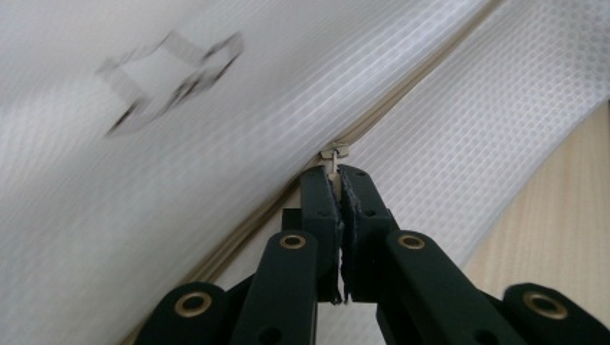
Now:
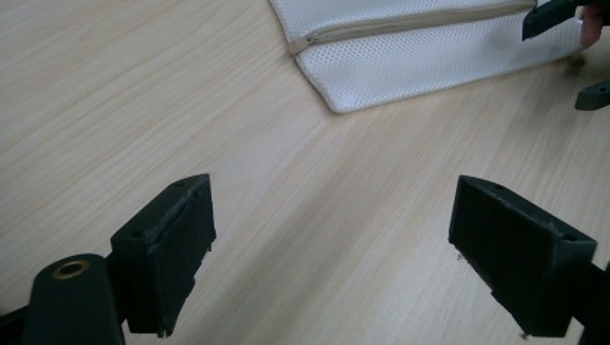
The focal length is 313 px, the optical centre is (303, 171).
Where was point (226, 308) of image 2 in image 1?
out of view
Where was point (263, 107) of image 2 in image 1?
out of view
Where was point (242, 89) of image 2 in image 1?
out of view
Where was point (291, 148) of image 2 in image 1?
out of view
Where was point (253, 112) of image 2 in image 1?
out of view
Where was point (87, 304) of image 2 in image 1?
on the gripper
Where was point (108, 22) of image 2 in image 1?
out of view
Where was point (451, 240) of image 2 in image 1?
on the gripper
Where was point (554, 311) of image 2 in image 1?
on the gripper
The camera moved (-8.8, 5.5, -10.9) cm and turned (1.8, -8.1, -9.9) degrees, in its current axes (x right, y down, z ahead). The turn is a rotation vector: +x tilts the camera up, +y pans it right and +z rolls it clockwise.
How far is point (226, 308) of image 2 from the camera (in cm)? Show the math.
In image 1: out of view, so can't triangulate
Depth by eye ≈ 17.5 cm
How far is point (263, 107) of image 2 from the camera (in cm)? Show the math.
In image 1: out of view, so can't triangulate
Depth by eye ≈ 23.9 cm
